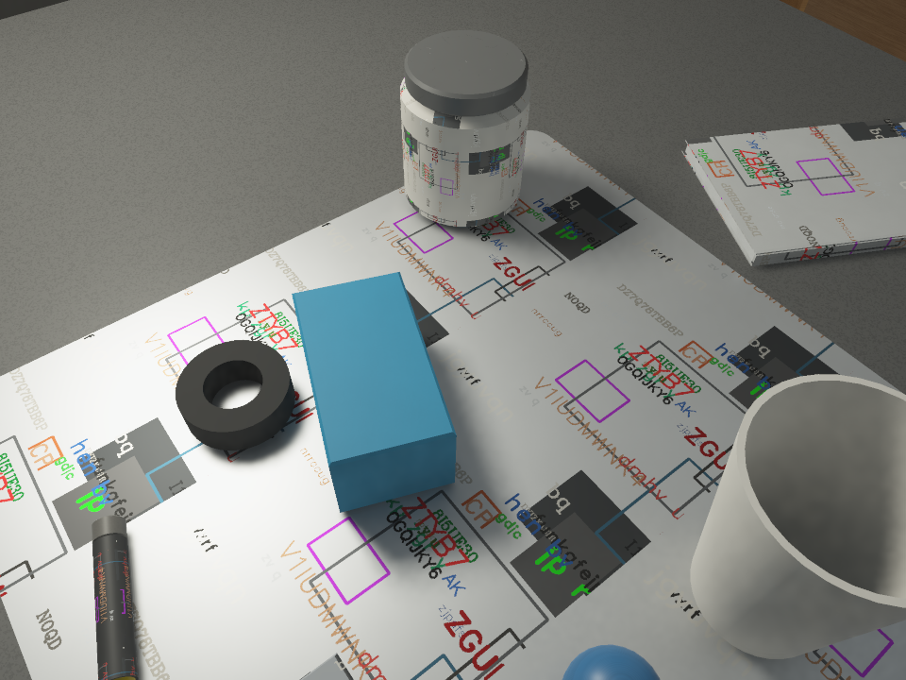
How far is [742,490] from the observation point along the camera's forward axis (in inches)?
10.01

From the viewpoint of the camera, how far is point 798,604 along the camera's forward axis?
0.257m

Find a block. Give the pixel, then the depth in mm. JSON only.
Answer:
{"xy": [375, 392], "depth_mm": 350}

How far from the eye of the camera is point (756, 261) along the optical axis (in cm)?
47.5

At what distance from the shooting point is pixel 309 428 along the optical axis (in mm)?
395

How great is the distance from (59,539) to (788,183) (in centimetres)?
50.9

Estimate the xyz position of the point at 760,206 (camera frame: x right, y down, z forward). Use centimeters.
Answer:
(21.4, -9.3, 49.9)

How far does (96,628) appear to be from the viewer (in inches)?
12.44

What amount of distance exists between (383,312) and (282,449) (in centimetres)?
9.2

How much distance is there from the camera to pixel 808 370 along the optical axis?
0.425 meters

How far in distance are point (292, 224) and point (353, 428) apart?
0.692 ft

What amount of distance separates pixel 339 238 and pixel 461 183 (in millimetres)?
93

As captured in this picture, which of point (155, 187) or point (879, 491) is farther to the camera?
point (155, 187)

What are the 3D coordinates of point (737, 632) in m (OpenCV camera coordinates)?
(0.124, 0.127, 0.312)

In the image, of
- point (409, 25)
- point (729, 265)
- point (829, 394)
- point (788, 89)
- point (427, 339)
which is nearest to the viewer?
point (829, 394)

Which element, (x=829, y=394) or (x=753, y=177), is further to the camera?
(x=753, y=177)

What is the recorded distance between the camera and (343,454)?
32.8 centimetres

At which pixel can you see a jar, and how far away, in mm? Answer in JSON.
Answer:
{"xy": [464, 127], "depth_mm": 428}

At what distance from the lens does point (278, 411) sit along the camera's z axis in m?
0.383
